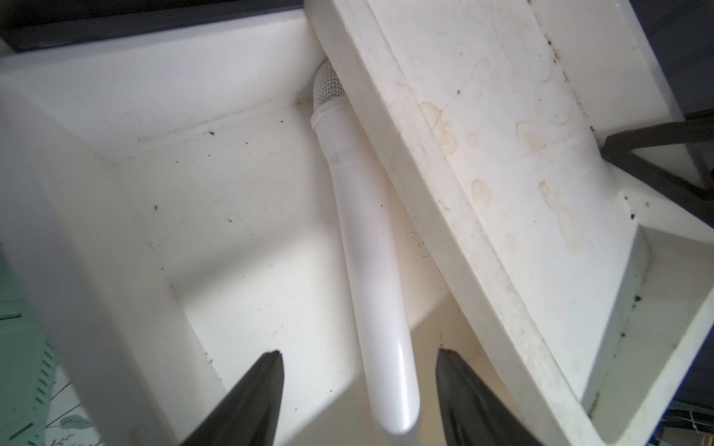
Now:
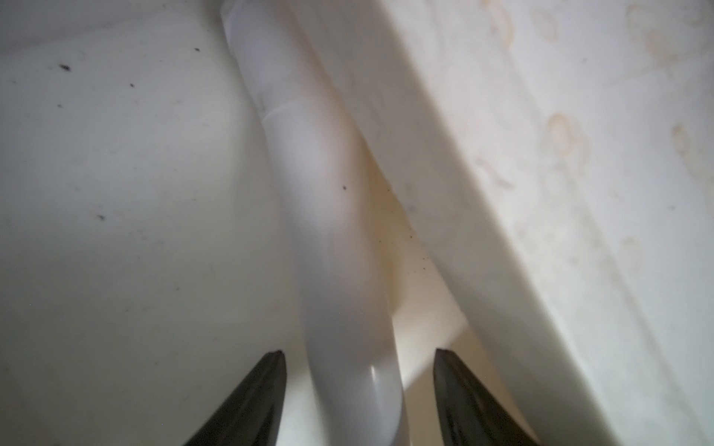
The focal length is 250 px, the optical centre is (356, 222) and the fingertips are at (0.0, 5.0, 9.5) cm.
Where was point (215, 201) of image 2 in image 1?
[296, 212]
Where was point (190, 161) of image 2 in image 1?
[282, 188]
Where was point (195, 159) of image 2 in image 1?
[284, 187]
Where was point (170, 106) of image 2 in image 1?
[272, 156]
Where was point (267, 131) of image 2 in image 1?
[333, 173]
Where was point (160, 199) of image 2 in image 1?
[264, 210]
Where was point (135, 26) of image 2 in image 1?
[256, 111]
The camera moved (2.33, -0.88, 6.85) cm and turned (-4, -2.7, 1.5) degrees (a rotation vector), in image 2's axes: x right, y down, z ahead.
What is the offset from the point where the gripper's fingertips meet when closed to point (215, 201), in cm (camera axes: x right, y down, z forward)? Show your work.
In image 1: (296, 212)
Lens distortion: small
Without the rotation = (296, 212) rotated by (4, 2.7, -1.5) degrees = (308, 196)
Parallax in x = 308 − 215 = 93 px
Pixels from centre = 308 − 356 = -48 px
Depth = (focal length × move right − pixels from centre × move ahead) / parallax = (250 × 2.33 − (-48) × 6.85) / 93 = (582.5 − (-328.8)) / 93 = 911.3 / 93 = 9.8 cm
Right of the camera = (x − centre x) × depth / focal length = (215 − 356) × 9.8 / 250 = -5.5 cm
Down from the camera = (y − centre y) × depth / focal length = (201 − 222) × 9.8 / 250 = -0.8 cm
Offset = (right, down, depth) − fingertips = (-5.5, -0.8, 9.8) − (0.0, 5.0, 9.5) = (-5.5, -5.8, 0.3) cm
Between the fingers? no
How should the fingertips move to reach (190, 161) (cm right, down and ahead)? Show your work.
In image 1: (282, 188)
Lens distortion: small
Without the rotation = (282, 188) rotated by (4, 2.7, -1.5) degrees = (293, 172)
Parallax in x = 293 − 190 = 103 px
Pixels from centre = 293 − 356 = -63 px
Depth = (focal length × move right − pixels from centre × move ahead) / parallax = (250 × 2.33 − (-63) × 6.85) / 103 = (582.5 − (-431.55)) / 103 = 1014.05 / 103 = 9.8 cm
Right of the camera ≈ -6.5 cm
Down from the camera ≈ -2.2 cm
Offset = (right, down, depth) − fingertips = (-6.5, -2.2, 9.8) − (0.0, 5.0, 9.5) = (-6.5, -7.2, 0.3) cm
Between the fingers? no
